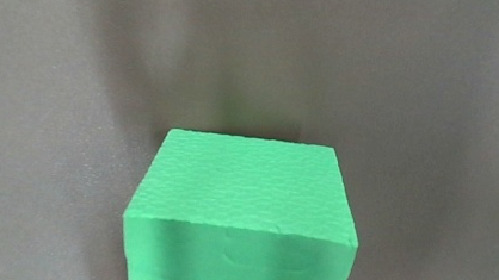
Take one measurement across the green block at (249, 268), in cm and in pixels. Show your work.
Physical span ~ 5.4 cm
Endpoints: (127, 257), (345, 278)
Apparent span = sqrt((345 - 127)**2 + (278 - 257)**2) = 219 px
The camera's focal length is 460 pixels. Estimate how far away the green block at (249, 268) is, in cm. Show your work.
Distance = focal length * physical span / apparent span = 460 * 5.4 / 219 = 11.3 cm
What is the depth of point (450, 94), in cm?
17.1
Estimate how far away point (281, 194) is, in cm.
12.8
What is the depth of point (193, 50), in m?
0.154
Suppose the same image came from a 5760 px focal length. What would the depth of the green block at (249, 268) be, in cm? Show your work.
Distance = focal length * physical span / apparent span = 5760 * 5.4 / 219 = 142.0 cm
